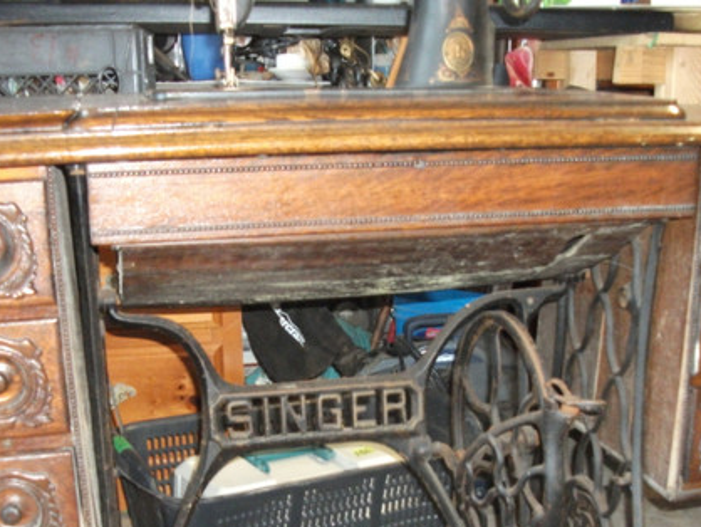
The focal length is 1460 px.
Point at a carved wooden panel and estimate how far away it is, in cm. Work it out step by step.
Location: (381, 193)
Edges: (89, 203), (693, 183)
Apparent size = √((693 − 89)² + (203 − 183)²) = 604 px
Physical size ≈ 51.7 cm
Depth = focal length × physical size ÷ apparent size = 1460 × 51.7 ÷ 604 = 125.0 cm
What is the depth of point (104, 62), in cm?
177.7
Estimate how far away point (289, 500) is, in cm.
177.6
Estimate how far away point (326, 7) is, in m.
1.989
